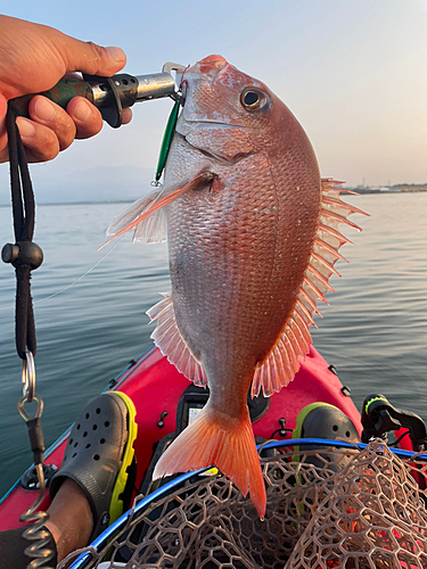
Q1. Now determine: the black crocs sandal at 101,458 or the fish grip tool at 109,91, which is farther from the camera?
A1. the black crocs sandal

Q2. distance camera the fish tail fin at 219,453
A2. 16.4 inches

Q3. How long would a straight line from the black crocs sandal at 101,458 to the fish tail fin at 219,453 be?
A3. 13.8 inches

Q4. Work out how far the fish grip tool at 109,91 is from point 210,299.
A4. 8.7 inches

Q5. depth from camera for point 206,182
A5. 15.6 inches

